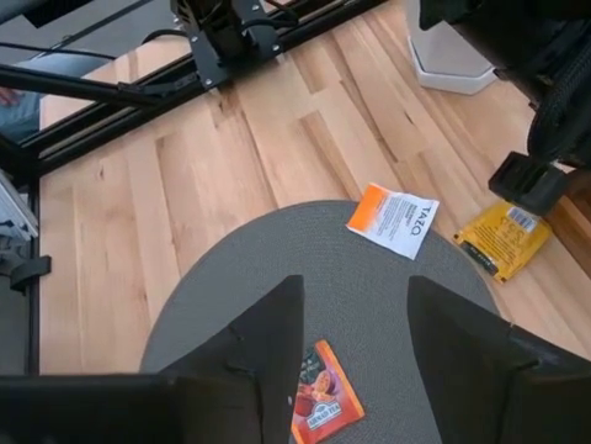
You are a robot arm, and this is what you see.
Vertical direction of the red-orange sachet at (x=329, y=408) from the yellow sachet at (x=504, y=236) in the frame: down
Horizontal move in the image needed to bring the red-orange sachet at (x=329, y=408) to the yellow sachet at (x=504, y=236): right.
